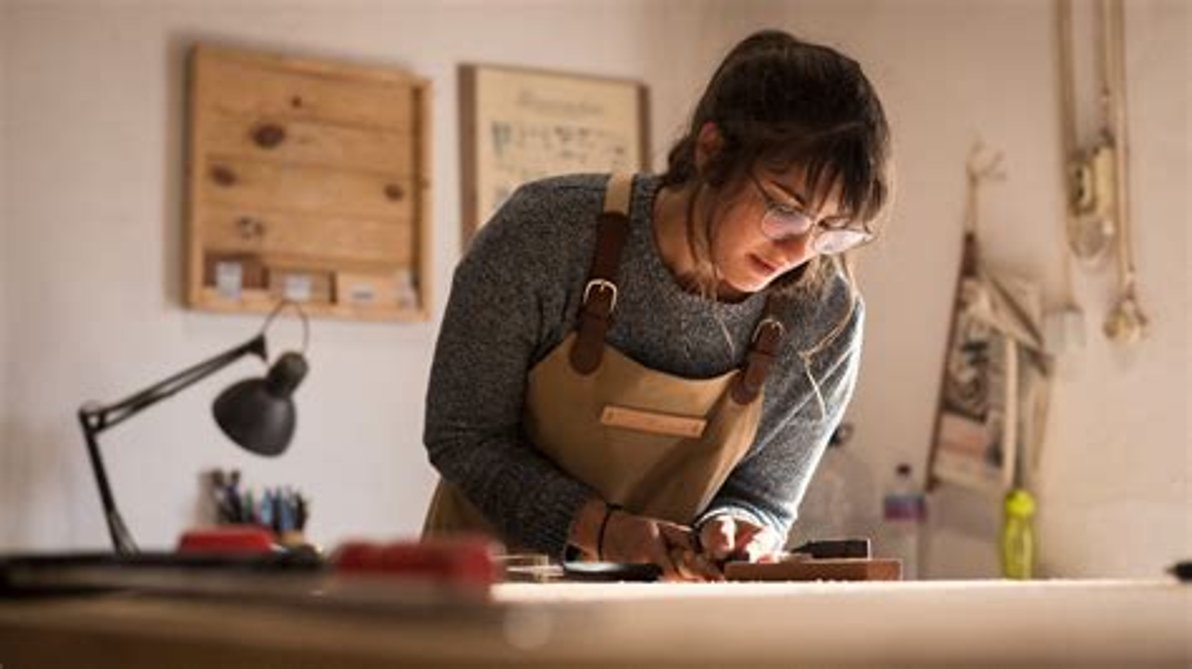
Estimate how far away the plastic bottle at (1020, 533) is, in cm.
289.3
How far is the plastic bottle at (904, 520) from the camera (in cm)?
308.2
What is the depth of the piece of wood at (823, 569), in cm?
111.0
